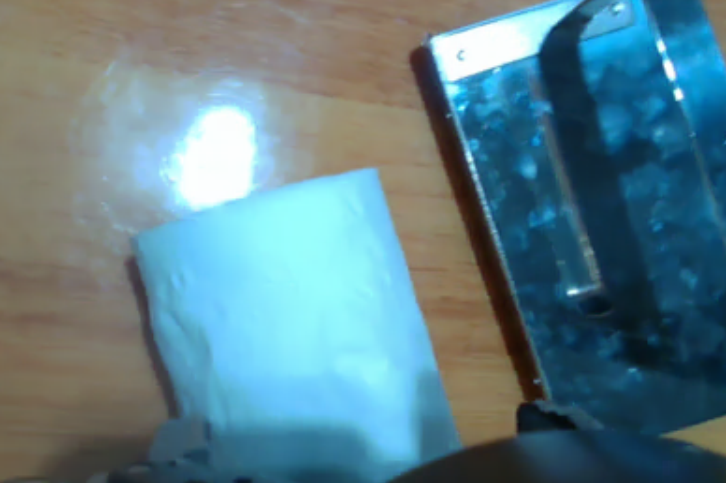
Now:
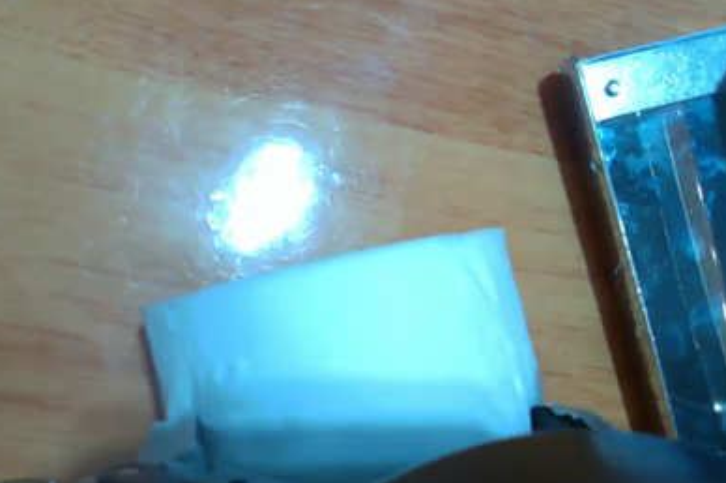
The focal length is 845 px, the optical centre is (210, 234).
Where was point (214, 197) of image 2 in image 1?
[171, 156]
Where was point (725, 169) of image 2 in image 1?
[548, 109]
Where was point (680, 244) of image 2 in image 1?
[518, 167]
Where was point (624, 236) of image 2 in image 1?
[472, 165]
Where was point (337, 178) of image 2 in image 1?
[264, 136]
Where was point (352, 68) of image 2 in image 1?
[270, 50]
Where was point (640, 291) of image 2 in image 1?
[488, 204]
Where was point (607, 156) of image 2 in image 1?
[459, 106]
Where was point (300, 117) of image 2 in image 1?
[233, 90]
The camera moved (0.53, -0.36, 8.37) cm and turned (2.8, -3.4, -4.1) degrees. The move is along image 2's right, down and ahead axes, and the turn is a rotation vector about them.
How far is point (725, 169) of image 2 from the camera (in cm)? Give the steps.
Match in image 1: (548, 109)
Lens distortion: small
With the camera's turn undone = (548, 109) rotated by (-2.8, 3.4, 4.1) degrees = (612, 175)
Disparity in x = 612 - 725 = -113 px
Pixels from centre = 612 - 210 = 402 px
Depth = (focal length · move right - pixels from centre · move ahead) / disparity = (845 · 0.53 - 402 · 8.37) / (-113) = (447.85 - 3364.74) / (-113) = -2916.89 / (-113) = 25.8 cm
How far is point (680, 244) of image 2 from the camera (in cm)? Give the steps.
Match in image 1: (518, 167)
Lens distortion: small
With the camera's turn undone = (518, 167) rotated by (-2.8, 3.4, 4.1) degrees = (578, 232)
Disparity in x = 578 - 680 = -102 px
Pixels from centre = 578 - 210 = 368 px
Depth = (focal length · move right - pixels from centre · move ahead) / disparity = (845 · 0.53 - 368 · 8.37) / (-102) = (447.85 - 3080.16) / (-102) = -2632.31 / (-102) = 25.8 cm
